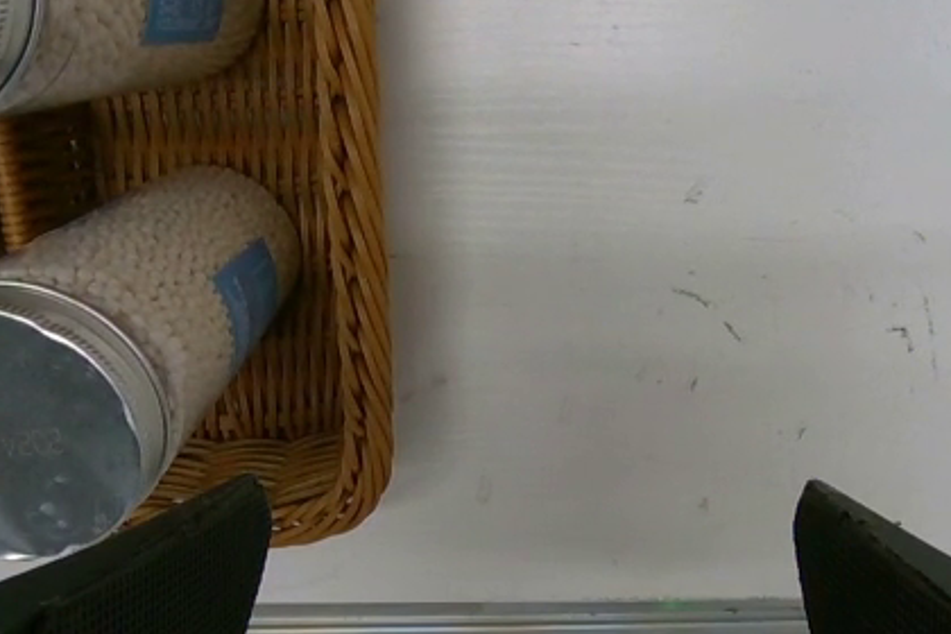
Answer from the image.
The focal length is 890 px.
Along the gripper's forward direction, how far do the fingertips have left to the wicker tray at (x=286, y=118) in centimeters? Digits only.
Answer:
17.8
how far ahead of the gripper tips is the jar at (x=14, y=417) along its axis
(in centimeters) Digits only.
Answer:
2.3
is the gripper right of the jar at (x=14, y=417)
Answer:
yes
